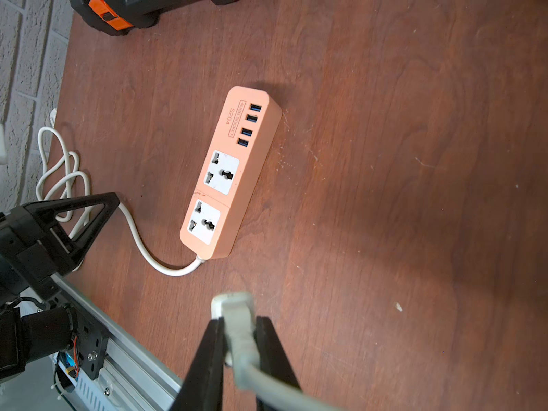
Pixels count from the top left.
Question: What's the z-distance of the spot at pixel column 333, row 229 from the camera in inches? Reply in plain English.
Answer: It's roughly 8.1 inches from the lens.

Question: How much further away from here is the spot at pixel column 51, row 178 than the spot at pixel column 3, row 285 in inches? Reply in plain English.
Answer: By about 9.9 inches.

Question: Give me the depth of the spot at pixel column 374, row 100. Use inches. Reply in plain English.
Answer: The spot at pixel column 374, row 100 sits about 7.9 inches away.

